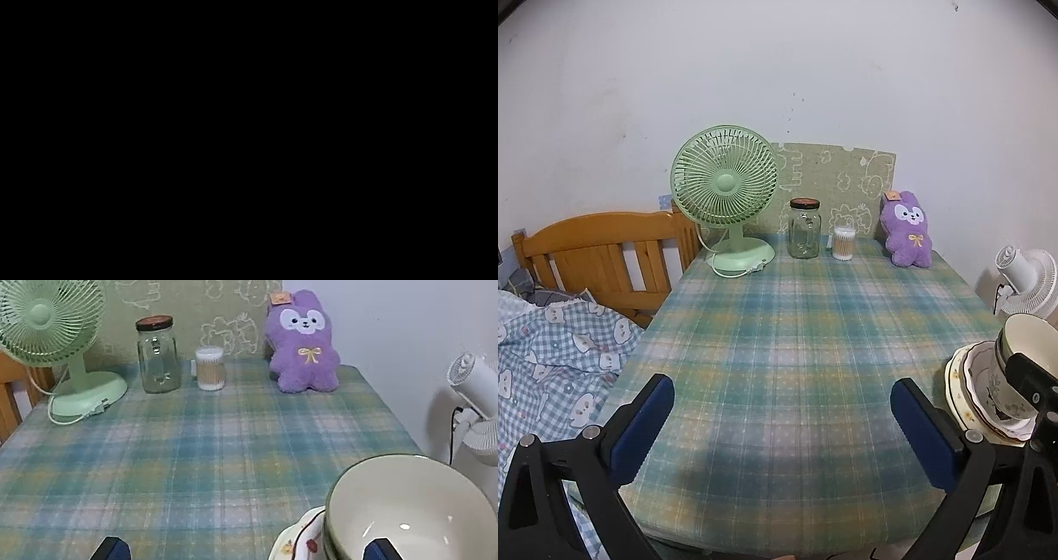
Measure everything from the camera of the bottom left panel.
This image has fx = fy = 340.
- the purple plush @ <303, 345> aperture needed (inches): 4.7
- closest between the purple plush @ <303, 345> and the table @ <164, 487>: table
